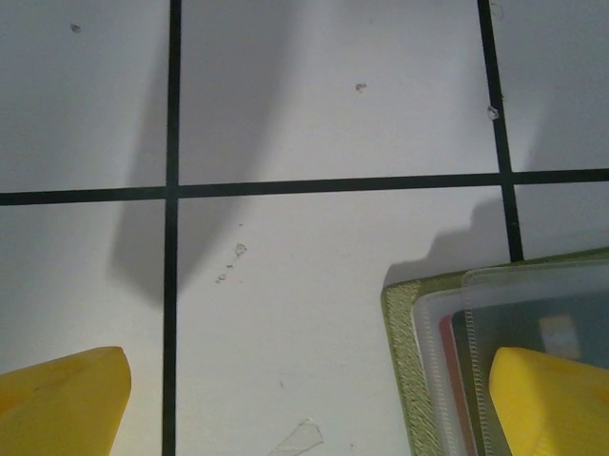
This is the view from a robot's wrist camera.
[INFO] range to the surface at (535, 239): 10.8 centimeters
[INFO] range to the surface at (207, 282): 10.7 centimeters
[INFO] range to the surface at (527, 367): 8.0 centimeters
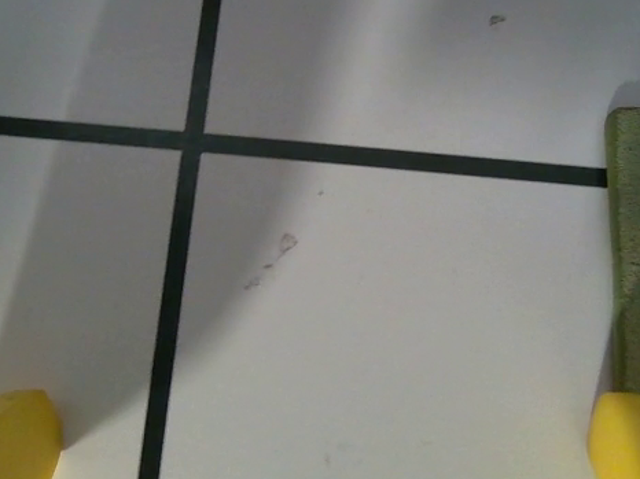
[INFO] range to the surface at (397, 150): 10.5 centimeters
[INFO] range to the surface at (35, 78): 10.6 centimeters
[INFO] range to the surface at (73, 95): 10.5 centimeters
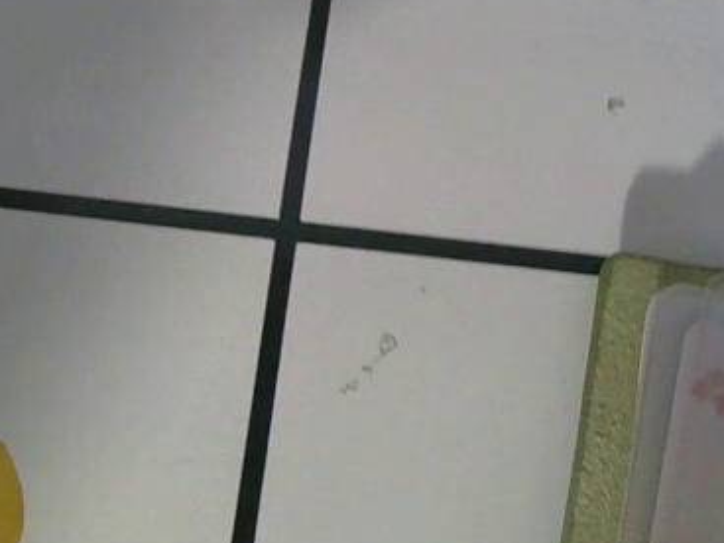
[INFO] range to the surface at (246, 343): 13.9 centimeters
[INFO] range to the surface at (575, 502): 13.3 centimeters
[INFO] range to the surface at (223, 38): 14.7 centimeters
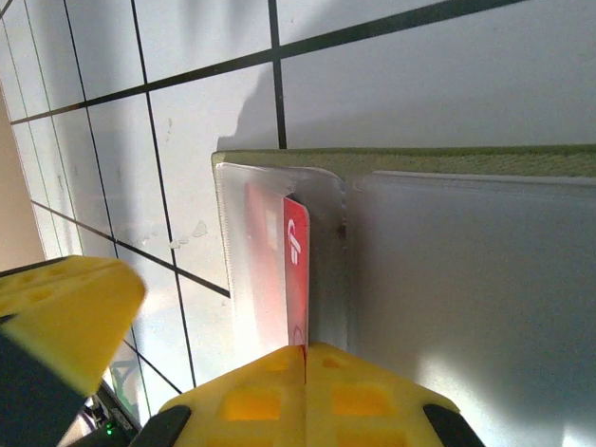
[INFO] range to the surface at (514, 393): 9.1 centimeters
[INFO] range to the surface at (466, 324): 9.5 centimeters
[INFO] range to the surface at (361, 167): 10.6 centimeters
